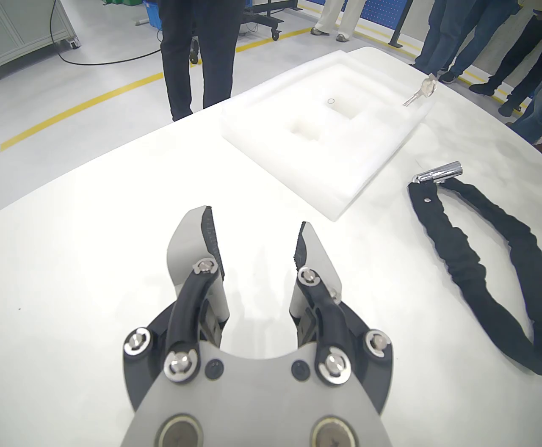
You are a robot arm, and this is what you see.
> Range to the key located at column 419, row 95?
Approx. 30.7 cm
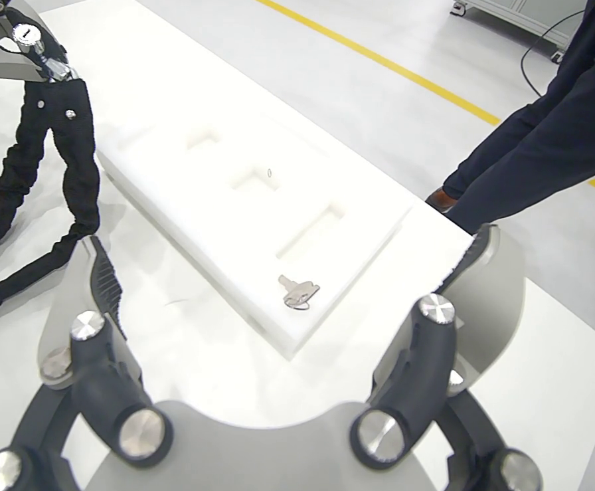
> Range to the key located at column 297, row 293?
Approx. 24.7 cm
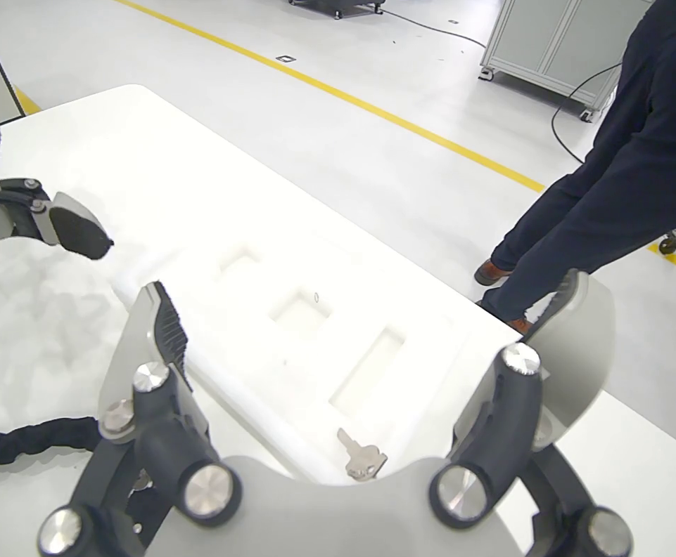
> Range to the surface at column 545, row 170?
Approx. 178.2 cm
